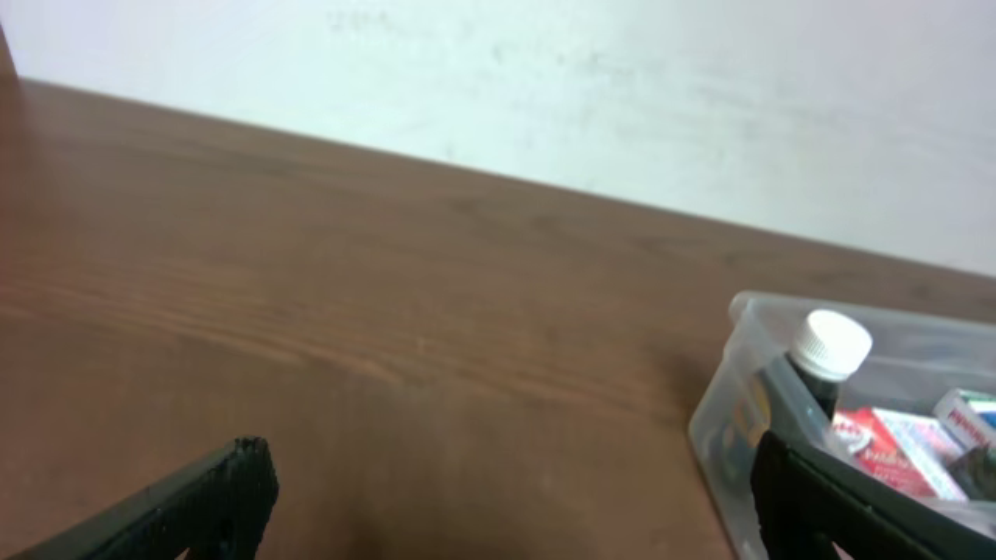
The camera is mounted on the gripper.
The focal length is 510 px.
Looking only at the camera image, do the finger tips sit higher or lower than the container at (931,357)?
lower
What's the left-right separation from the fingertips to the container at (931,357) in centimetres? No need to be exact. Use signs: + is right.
+28
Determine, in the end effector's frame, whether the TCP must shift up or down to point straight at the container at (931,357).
down
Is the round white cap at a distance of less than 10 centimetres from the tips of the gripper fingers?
no
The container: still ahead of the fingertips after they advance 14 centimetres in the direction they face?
yes
